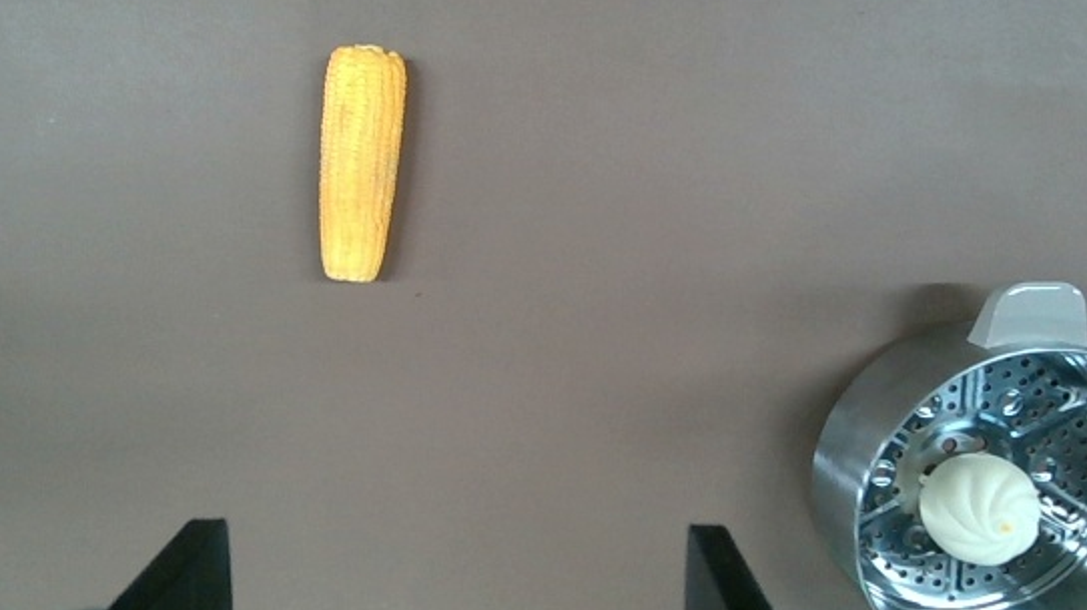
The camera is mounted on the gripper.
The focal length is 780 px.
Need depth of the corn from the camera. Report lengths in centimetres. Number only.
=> 49.6
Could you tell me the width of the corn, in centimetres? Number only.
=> 4.9
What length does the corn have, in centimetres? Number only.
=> 15.1
